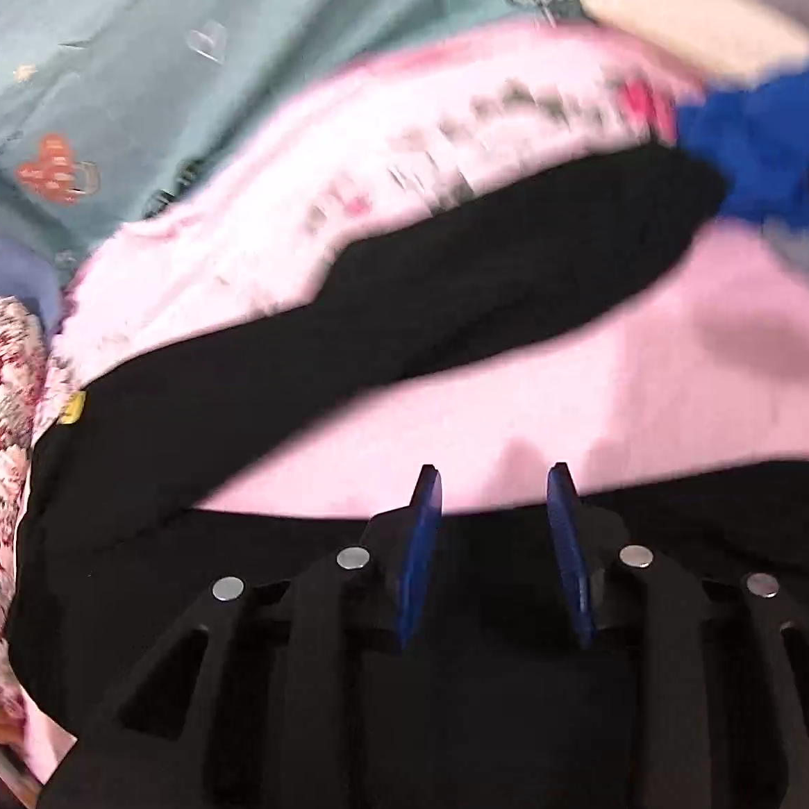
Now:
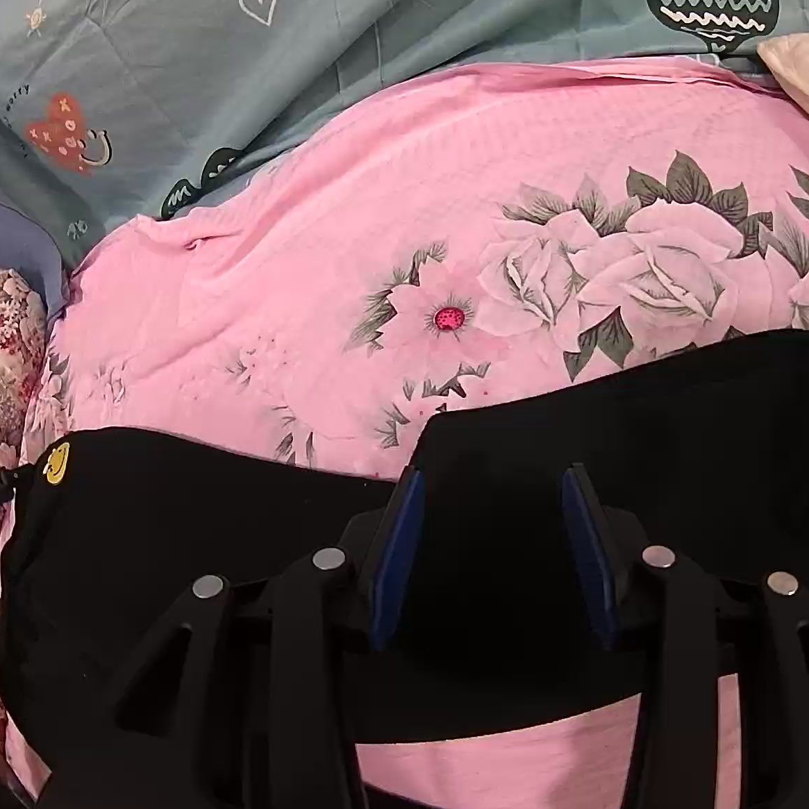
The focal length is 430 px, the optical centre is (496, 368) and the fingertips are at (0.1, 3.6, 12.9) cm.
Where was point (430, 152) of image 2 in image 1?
[342, 126]
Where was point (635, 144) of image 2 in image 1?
[486, 86]
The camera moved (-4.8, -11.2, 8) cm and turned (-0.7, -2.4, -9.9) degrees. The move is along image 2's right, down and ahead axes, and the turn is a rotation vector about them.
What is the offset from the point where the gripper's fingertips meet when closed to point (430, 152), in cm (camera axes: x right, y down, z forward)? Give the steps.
In image 1: (342, 126)
Lens distortion: too large to triangulate
Estimated depth: about 28.7 cm
Right of the camera: about -4.9 cm
Down from the camera: about -16.1 cm
Offset = (right, down, depth) - fingertips = (-4.9, -16.1, 28.7) - (0.1, 3.6, 12.9) = (-5.0, -19.7, 15.8) cm
Between the fingers? no
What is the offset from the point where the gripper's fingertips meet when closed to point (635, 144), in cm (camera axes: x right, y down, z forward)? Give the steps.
In image 1: (486, 86)
Lens distortion: too large to triangulate
Estimated depth: about 25.4 cm
Right of the camera: about 9.5 cm
Down from the camera: about -15.3 cm
Offset = (right, down, depth) - fingertips = (9.5, -15.3, 25.4) - (0.1, 3.6, 12.9) = (9.4, -18.9, 12.5) cm
Between the fingers? no
